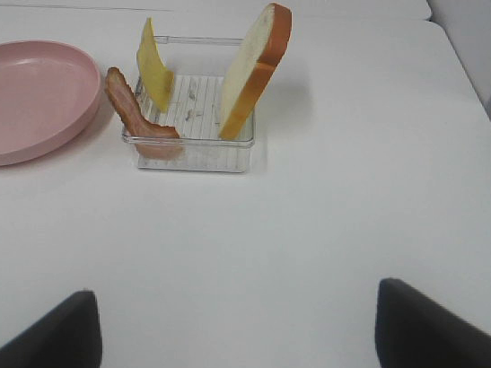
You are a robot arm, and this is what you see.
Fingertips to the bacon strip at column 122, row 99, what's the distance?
I'd put it at 36.1 centimeters.
